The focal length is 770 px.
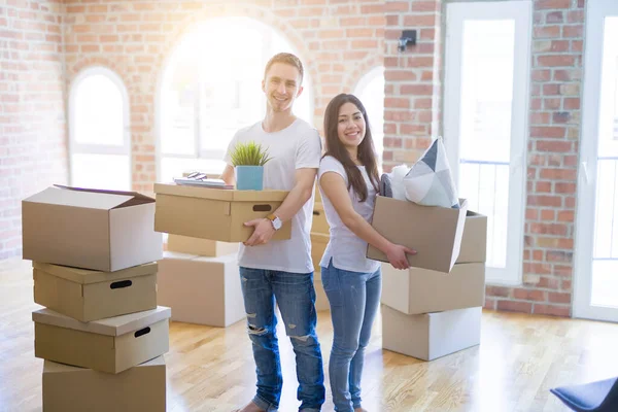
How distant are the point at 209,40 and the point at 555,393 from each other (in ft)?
16.2

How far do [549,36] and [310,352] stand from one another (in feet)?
8.78

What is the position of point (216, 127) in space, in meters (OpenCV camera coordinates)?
(-0.78, -0.67, 6.58)

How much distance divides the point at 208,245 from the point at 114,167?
100.0 inches

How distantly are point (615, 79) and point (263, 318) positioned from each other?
9.17 ft

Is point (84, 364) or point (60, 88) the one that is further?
point (60, 88)

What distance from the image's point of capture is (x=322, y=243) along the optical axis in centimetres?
492

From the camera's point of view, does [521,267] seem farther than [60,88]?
No

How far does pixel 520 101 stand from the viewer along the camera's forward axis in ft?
15.7

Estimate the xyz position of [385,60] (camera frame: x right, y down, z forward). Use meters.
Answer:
(0.49, -0.93, 4.91)

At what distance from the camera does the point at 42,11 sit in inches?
260

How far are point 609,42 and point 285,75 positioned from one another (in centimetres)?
254

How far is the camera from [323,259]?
9.89ft

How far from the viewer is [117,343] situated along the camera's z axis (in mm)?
3027

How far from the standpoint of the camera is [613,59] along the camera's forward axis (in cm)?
461

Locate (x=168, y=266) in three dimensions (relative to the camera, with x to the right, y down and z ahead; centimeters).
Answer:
(-85, 36, 467)

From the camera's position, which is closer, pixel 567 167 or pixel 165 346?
pixel 165 346

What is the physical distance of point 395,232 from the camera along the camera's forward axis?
294 cm

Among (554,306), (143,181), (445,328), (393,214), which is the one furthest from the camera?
(143,181)

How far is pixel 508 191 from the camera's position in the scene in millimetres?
4902

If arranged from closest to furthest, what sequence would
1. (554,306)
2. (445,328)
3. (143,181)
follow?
(445,328)
(554,306)
(143,181)

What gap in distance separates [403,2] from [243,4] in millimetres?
1762

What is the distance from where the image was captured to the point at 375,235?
2.91 meters
